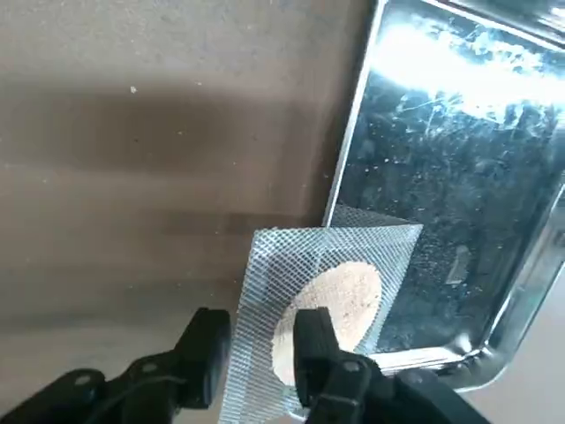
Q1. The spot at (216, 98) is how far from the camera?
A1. Around 14.9 cm

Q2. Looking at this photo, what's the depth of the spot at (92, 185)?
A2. Around 14.6 cm

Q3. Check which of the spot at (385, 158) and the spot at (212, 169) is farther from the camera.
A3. The spot at (385, 158)

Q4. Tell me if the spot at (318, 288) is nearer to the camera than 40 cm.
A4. Yep

